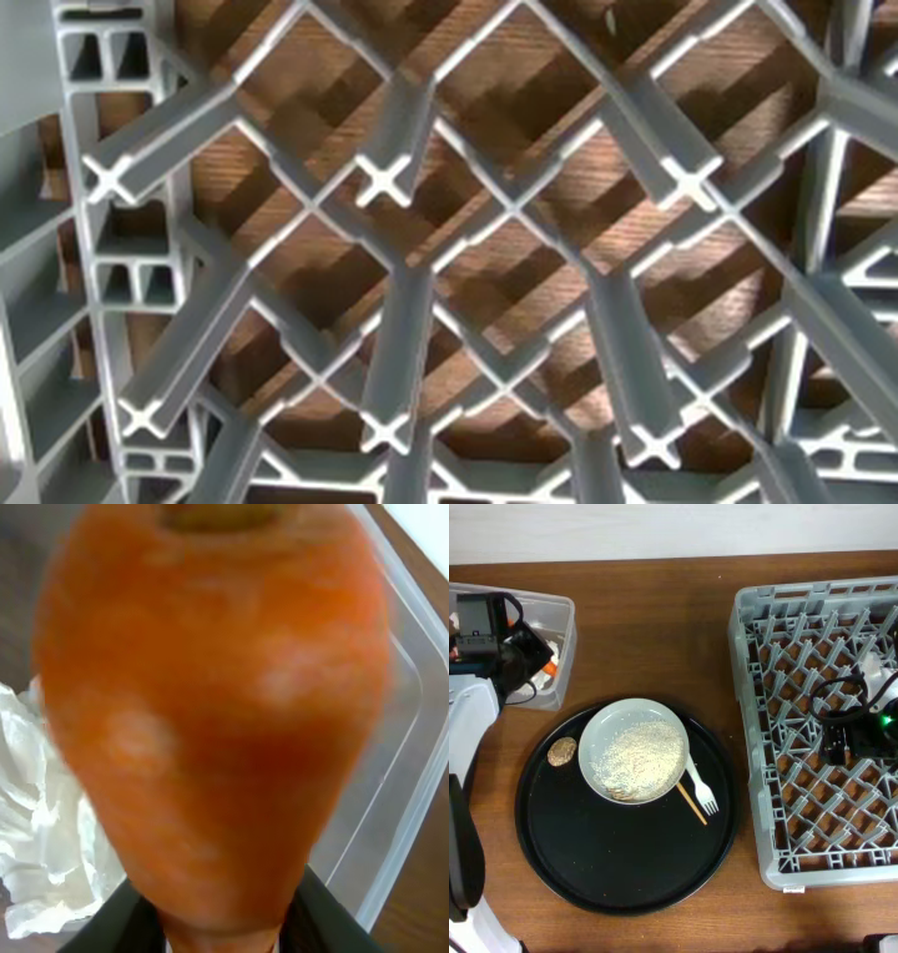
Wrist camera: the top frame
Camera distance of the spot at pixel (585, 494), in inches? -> 9.9
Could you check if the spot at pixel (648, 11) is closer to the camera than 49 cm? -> Yes
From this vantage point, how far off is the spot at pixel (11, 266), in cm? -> 22.5
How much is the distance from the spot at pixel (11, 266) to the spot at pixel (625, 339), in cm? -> 16.0
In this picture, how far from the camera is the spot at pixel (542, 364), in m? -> 0.279
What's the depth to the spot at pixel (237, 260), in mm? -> 254
